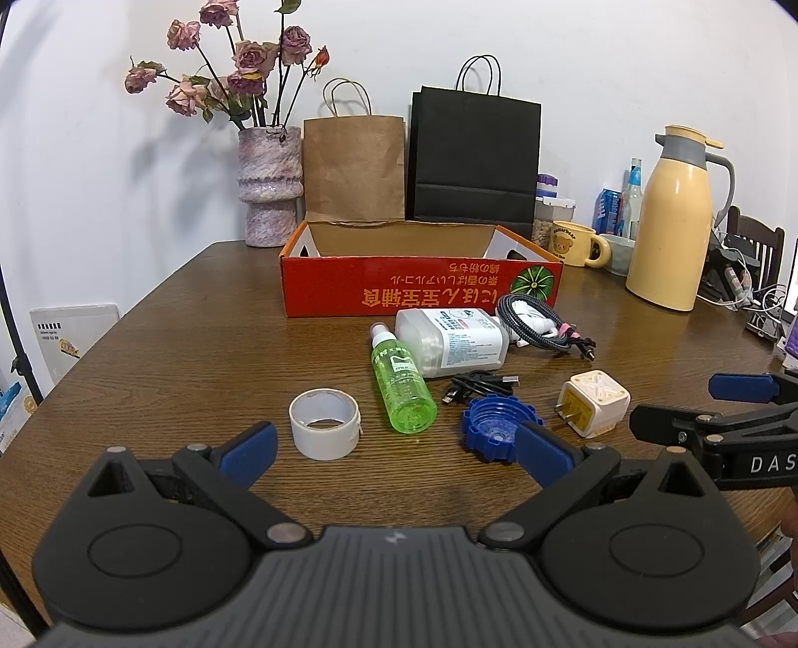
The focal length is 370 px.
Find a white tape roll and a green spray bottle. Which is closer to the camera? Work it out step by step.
White tape roll: at (322, 444), depth ≈ 21.4 cm
Green spray bottle: at (411, 408), depth ≈ 23.7 cm
Compare the depths: 21.4 < 23.7
Answer: white tape roll
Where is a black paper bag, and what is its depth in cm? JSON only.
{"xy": [475, 147], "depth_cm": 64.4}
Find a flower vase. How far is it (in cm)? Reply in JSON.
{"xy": [270, 154], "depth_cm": 59.6}
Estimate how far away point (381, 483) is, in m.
0.207
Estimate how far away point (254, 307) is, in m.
0.425
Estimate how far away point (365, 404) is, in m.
0.275
